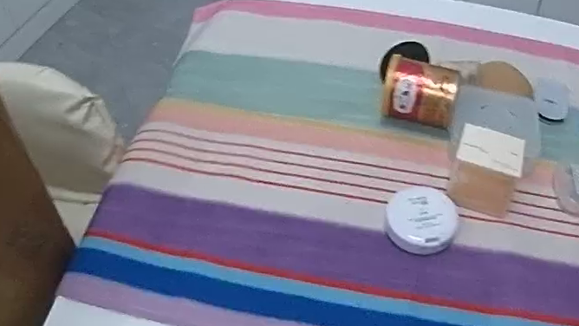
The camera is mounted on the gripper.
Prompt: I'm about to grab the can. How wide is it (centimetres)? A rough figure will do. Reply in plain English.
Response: 6cm

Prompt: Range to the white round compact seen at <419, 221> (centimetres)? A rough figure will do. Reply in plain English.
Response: 38cm.

